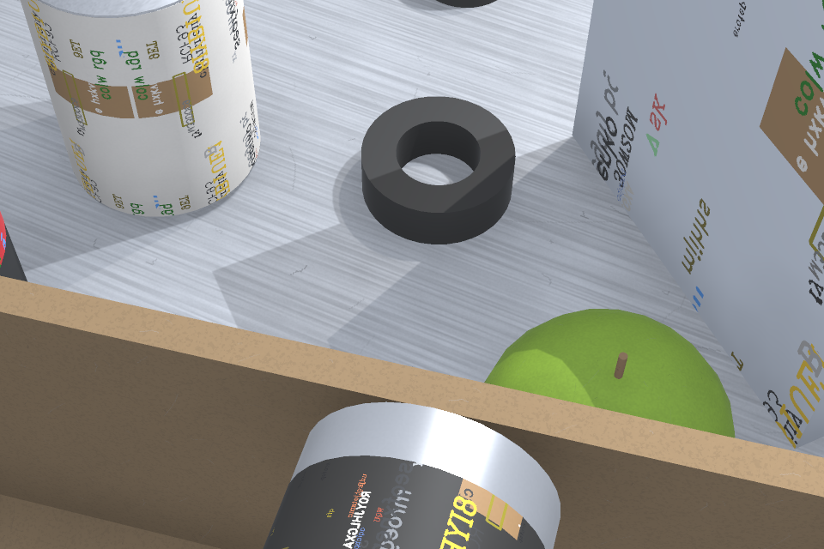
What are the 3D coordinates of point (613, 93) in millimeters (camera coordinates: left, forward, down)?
(-73, 475, -66)

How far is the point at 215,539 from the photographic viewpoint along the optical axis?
410 mm

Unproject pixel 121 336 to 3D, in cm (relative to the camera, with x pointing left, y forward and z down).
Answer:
(7.2, 32.2, 1.5)

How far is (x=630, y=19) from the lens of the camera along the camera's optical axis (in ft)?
1.456

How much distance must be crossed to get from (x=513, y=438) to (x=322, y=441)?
1.86 inches

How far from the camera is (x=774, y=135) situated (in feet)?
1.266

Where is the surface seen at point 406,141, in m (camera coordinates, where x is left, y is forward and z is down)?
(0.002, 0.503, -0.051)

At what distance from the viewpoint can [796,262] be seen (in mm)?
398

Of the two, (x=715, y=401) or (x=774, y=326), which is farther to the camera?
(x=774, y=326)

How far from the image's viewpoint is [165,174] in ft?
1.548

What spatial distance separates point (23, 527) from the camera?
0.418 m

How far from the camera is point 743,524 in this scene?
1.041ft

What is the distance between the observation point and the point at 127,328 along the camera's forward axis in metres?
0.323

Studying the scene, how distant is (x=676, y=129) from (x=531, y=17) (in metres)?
0.142

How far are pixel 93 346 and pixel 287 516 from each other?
76 millimetres

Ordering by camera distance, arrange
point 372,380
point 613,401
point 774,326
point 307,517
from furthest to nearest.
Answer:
point 774,326
point 613,401
point 372,380
point 307,517

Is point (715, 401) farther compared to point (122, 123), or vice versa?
point (122, 123)

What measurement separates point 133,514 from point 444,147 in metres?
0.191

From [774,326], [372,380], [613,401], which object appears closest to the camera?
[372,380]

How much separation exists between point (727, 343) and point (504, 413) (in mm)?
174

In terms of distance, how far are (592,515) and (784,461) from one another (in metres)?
0.053

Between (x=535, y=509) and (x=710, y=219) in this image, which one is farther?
(x=710, y=219)

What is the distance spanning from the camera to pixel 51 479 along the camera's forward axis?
0.404 meters
